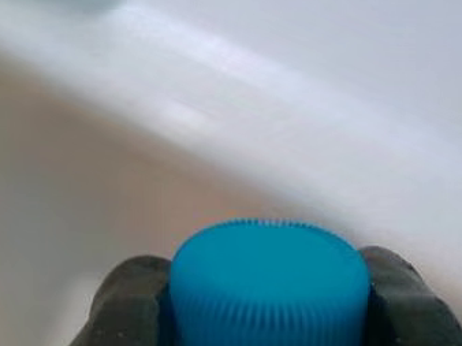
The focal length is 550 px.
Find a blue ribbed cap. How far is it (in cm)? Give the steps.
Location: (271, 294)
Opposite edges: (174, 311), (364, 311)
Apparent span = 364 - 174 = 190 px
True span: about 2.6 cm
Distance from the camera = focal length * true span / apparent span = 550 * 2.6 / 190 = 7.5 cm
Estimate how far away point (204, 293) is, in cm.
7.5
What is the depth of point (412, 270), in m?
0.086
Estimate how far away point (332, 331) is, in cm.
7.3
